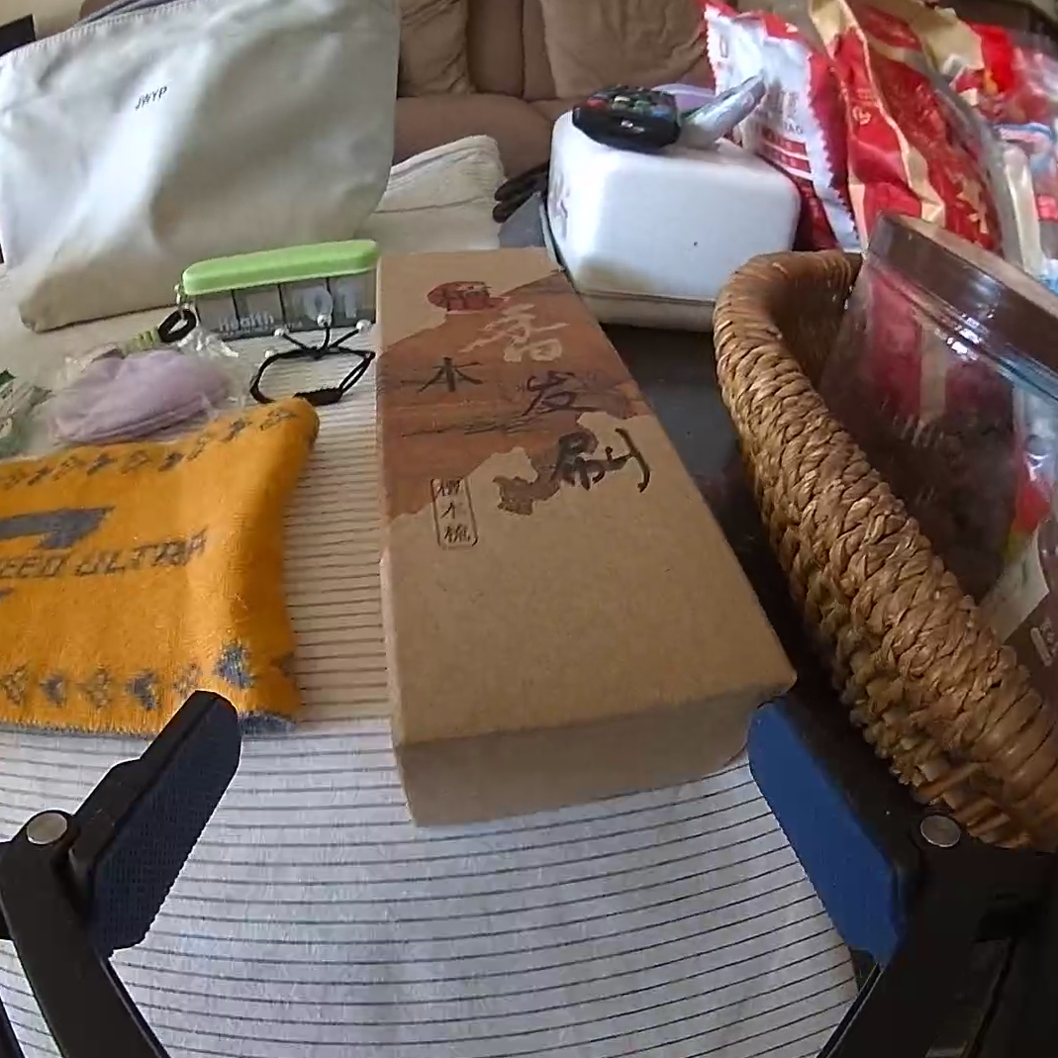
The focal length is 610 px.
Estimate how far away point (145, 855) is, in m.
0.07
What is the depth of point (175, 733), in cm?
8.9
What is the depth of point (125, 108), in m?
0.26
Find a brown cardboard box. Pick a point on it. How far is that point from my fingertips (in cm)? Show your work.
Where the fingertips would meet: pixel (496, 690), depth ≈ 12.9 cm
Brown cardboard box: pixel (546, 529), depth ≈ 13.1 cm
Ahead = object depth - fingertip depth = 13.1 - 12.9 = 0.2 cm
Right of the fingertips ≈ 1.1 cm
Down from the fingertips ≈ -3.5 cm
Straight-line distance = √(ahead² + right² + down²) = √(0.2² + 1.1² + (-3.5)²) = 3.7 cm
